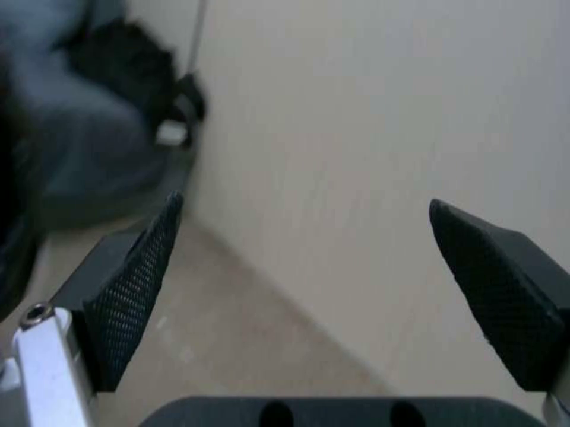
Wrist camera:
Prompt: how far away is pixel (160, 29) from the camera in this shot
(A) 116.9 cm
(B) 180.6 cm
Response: A

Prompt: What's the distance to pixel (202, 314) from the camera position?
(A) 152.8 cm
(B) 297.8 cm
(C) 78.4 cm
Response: C

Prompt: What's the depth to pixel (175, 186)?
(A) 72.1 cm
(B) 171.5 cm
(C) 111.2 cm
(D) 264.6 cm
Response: C

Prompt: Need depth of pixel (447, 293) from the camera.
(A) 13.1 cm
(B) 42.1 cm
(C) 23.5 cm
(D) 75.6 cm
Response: D

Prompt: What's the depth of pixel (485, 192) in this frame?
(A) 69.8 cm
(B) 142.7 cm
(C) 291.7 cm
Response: A

